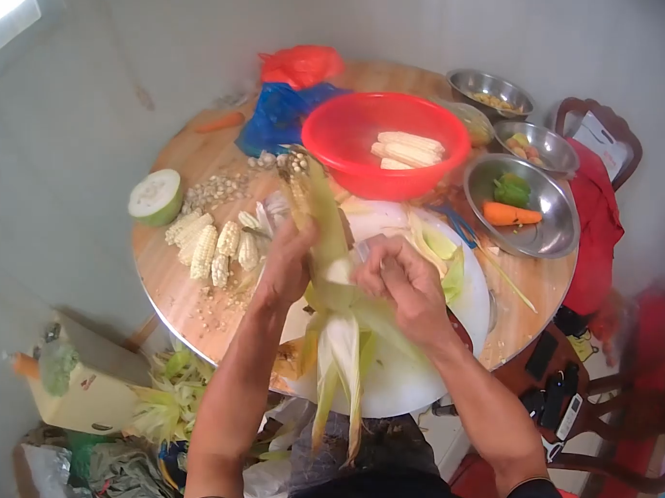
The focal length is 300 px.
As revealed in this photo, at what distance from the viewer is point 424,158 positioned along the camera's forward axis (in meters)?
0.600

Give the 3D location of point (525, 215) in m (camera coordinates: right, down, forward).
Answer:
(0.449, -0.082, 0.582)

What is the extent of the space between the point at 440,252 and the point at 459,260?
4.3cm

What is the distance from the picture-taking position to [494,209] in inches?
22.42

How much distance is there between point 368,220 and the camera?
61.9 cm

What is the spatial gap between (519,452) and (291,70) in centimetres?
119.8

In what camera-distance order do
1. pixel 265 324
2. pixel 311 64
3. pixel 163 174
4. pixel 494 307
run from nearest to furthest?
pixel 265 324, pixel 494 307, pixel 163 174, pixel 311 64

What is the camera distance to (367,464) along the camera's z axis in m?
0.423

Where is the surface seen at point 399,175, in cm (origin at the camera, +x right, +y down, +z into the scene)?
(12.9, -14.3, 55.4)

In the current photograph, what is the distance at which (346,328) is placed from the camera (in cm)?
37.3

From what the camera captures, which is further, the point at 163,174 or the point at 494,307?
the point at 163,174

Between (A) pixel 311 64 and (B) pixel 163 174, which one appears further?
(A) pixel 311 64

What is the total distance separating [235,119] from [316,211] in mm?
715

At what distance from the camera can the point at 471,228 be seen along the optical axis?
586 millimetres

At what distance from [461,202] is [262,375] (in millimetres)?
553

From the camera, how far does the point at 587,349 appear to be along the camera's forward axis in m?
1.048

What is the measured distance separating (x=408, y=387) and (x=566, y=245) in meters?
0.473

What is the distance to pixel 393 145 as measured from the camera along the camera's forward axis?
660 millimetres

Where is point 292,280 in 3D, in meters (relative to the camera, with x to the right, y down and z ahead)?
(-0.048, 0.037, 0.351)

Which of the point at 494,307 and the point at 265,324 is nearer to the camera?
the point at 265,324

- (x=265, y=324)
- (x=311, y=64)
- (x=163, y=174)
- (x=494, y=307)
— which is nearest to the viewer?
(x=265, y=324)

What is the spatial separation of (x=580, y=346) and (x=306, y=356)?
1.463 metres

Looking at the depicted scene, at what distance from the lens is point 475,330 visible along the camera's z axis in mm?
444
